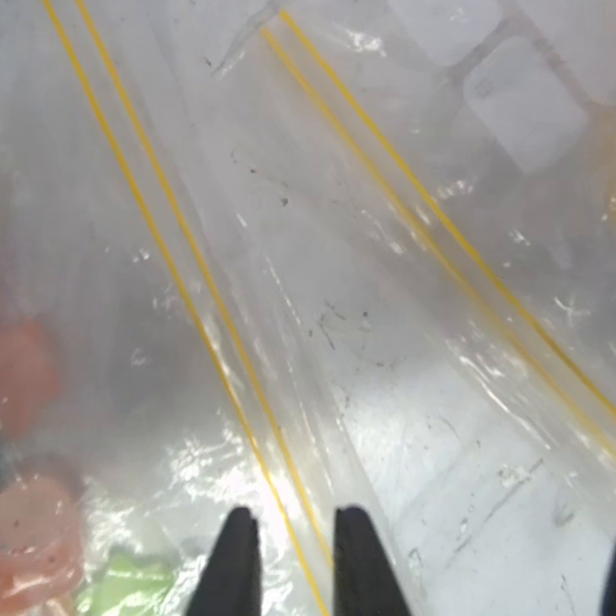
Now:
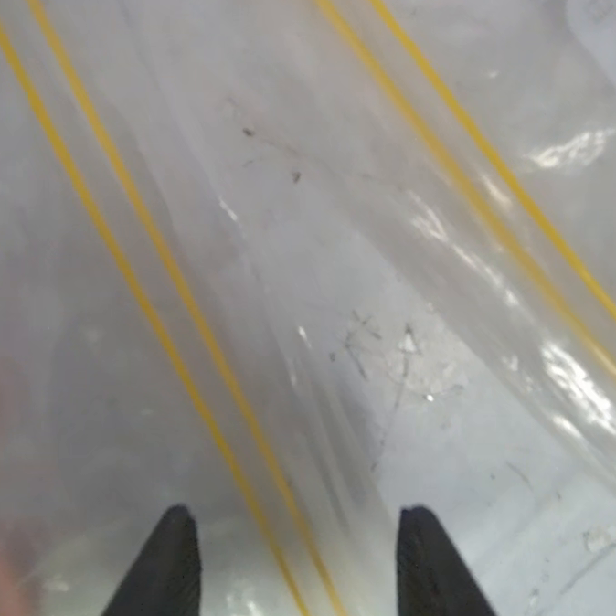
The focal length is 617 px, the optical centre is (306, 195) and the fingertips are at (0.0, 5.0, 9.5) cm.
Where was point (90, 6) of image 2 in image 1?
[150, 83]
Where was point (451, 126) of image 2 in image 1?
[391, 165]
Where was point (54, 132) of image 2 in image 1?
[123, 167]
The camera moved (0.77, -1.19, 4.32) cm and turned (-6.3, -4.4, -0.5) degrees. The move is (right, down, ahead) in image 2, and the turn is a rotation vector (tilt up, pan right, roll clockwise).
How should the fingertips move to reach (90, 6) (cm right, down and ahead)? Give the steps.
Same point in image 1: (150, 83)
Lens distortion: small
Without the rotation = (150, 83) rotated by (6.3, 4.4, 0.5) degrees = (197, 12)
Disparity in x = 197 − 90 = 107 px
Pixels from centre = 197 − 306 = -109 px
Depth = (focal length × move right − pixels from centre × move ahead) / disparity = (617 × 0.77 − (-109) × 4.32) / 107 = (475.09 − (-470.88)) / 107 = 945.97 / 107 = 8.8 cm
Right of the camera ≈ -3.1 cm
Down from the camera ≈ -2.5 cm
From the fingertips = (right, down, depth) − fingertips = (-3.1, -2.5, 8.8) − (0.0, 5.0, 9.5) = (-3.1, -7.5, -0.7) cm
Between the fingers? no
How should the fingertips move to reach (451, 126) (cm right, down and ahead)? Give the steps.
Same point in image 1: (391, 165)
Lens distortion: small
Without the rotation = (391, 165) rotated by (6.3, 4.4, 0.5) degrees = (442, 96)
Disparity in y = 96 − 126 = -30 px
Pixels from centre = 96 − 195 = -99 px
Depth = (focal length × move down − pixels from centre × move ahead) / disparity = (617 × (-1.19) − (-99) × 4.32) / (-30) = (-734.23 − (-427.68)) / (-30) = -306.55 / (-30) = 10.2 cm
Right of the camera = (x − centre x) × depth / focal length = (451 − 306) × 10.2 / 617 = 2.4 cm
Down from the camera = (y − centre y) × depth / focal length = (126 − 195) × 10.2 / 617 = -1.1 cm
From the fingertips = (right, down, depth) − fingertips = (2.4, -1.1, 10.2) − (0.0, 5.0, 9.5) = (2.4, -6.1, 0.7) cm
Between the fingers? no
